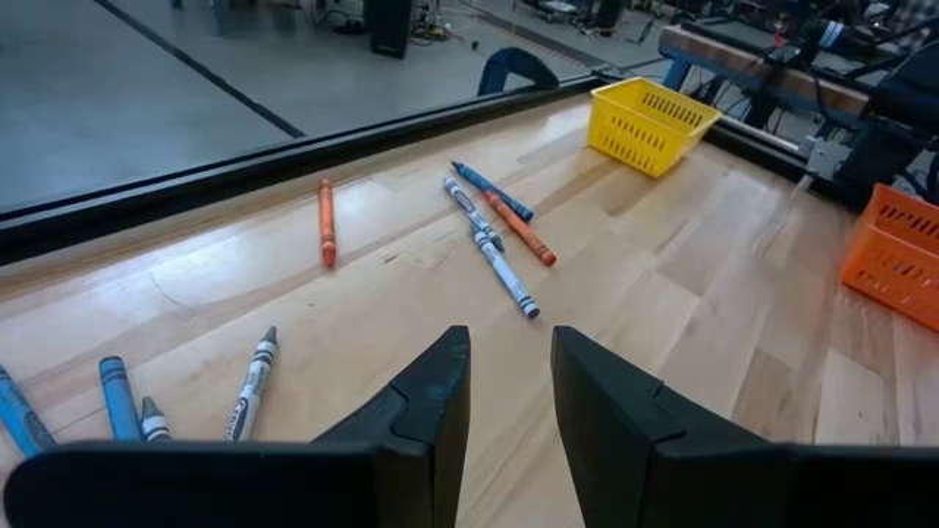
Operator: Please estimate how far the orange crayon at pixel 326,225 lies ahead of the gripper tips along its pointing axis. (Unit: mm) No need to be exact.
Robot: 198mm ahead.
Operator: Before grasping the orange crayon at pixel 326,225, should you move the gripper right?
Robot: no
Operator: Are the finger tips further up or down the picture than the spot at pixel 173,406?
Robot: In the picture, the finger tips appear further up.
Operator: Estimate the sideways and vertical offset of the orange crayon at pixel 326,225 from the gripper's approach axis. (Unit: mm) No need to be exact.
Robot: Shift 104mm to the left and 23mm down.
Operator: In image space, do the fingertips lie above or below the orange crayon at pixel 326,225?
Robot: In the frame, the fingertips are below the orange crayon at pixel 326,225.
